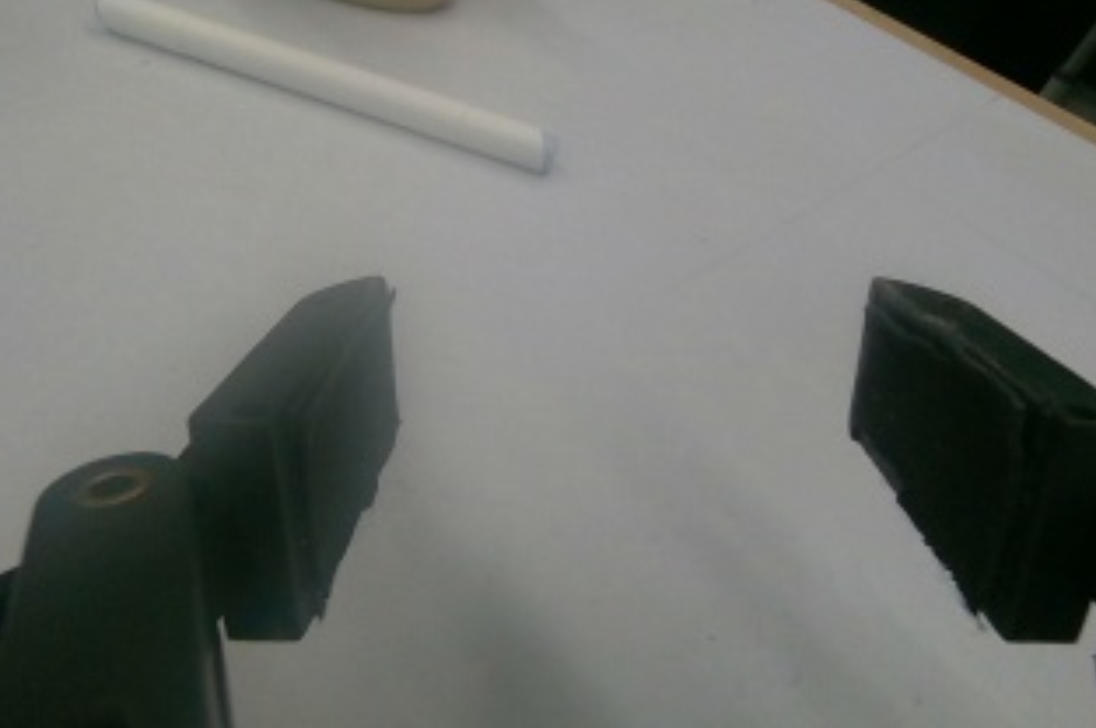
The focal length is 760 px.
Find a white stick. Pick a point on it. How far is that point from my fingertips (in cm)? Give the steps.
Where the fingertips would meet: pixel (626, 352), depth ≈ 11.2 cm
White stick: pixel (141, 19), depth ≈ 22.9 cm
Ahead = object depth - fingertip depth = 22.9 - 11.2 = 11.7 cm
Right of the fingertips ≈ -13.7 cm
Down from the fingertips ≈ -9.4 cm
Total distance = sqrt(ahead^2 + right^2 + down^2) = sqrt(11.7^2 + (-13.7)^2 + (-9.4)^2) = 20.3 cm
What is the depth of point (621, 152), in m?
0.255
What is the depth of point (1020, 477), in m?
0.071
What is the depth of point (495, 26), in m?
0.302
